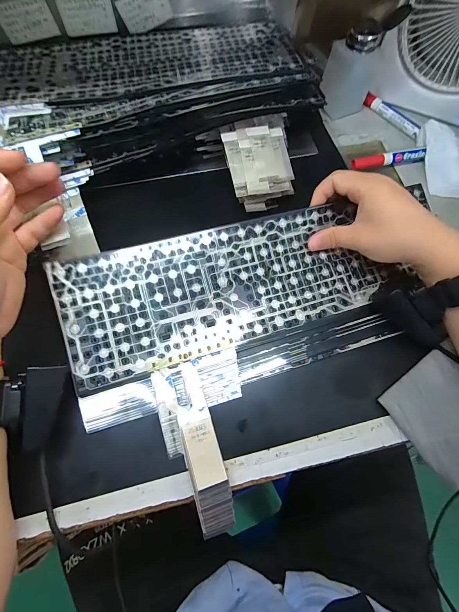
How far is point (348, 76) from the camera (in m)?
0.396
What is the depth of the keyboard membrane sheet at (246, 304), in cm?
31.5
